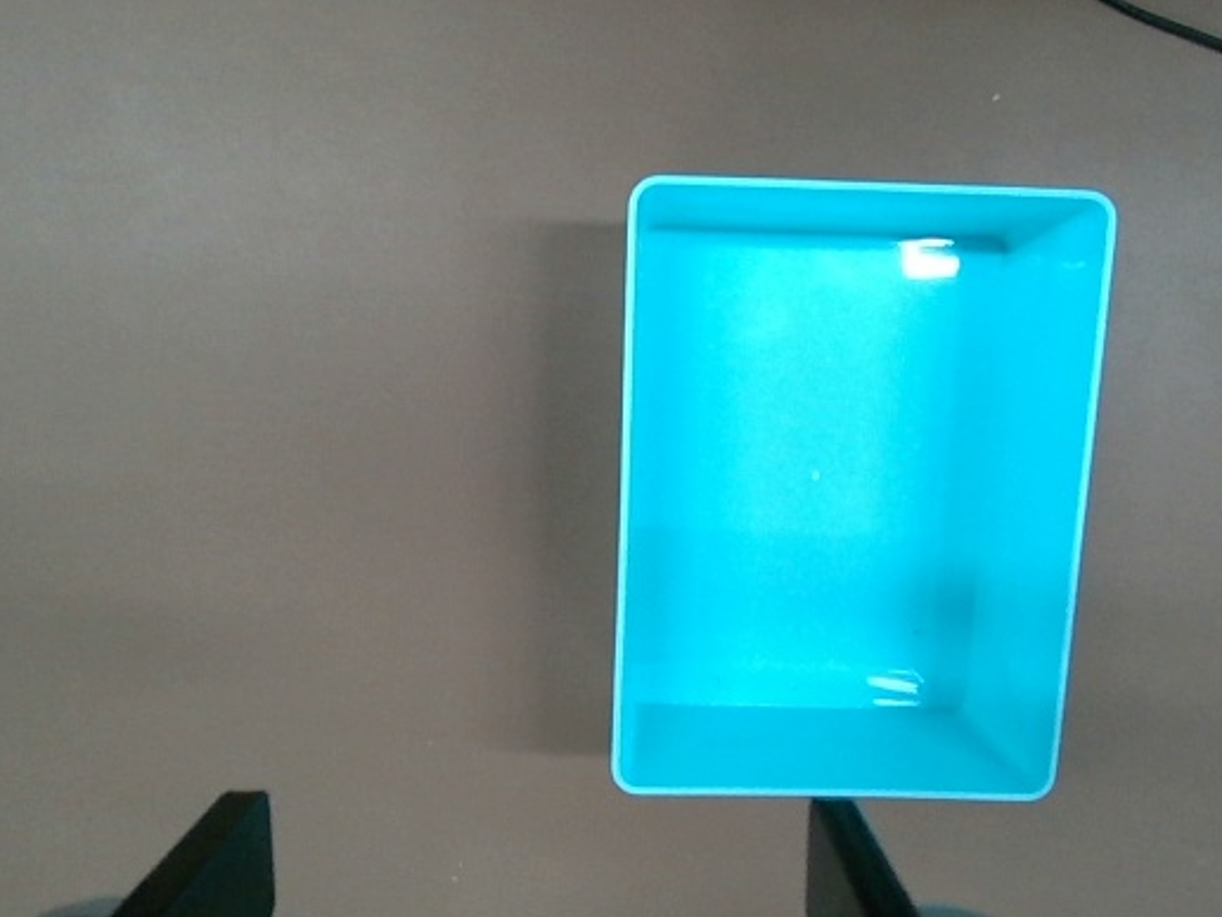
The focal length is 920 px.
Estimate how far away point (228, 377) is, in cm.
54.2
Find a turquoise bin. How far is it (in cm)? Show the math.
Pixel: (865, 361)
Opposite edges: (625, 483), (1086, 498)
Span in pixels = √((1086 - 625)² + (498 - 483)²) = 461 px
Real span ≈ 25.0 cm
Depth = focal length · real span / span in pixels = 920 · 25.0 / 461 = 49.9 cm
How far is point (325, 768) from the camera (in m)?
0.59
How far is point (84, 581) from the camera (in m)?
0.56
